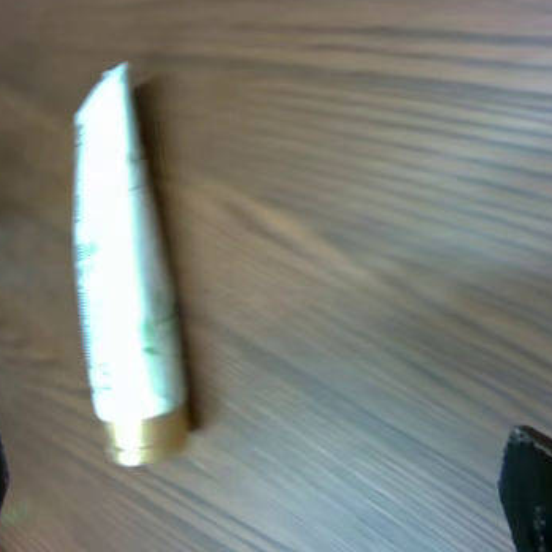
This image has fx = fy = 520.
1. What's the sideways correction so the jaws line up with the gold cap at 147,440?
6 centimeters to the left
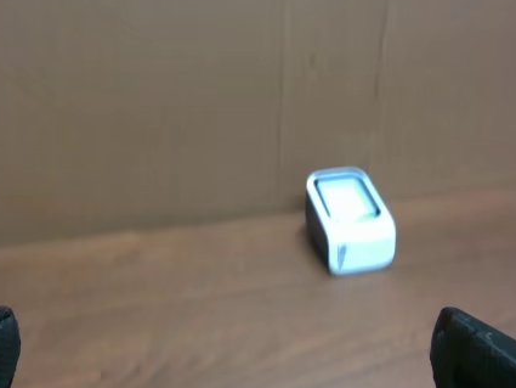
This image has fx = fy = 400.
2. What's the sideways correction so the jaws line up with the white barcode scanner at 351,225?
17 centimeters to the right
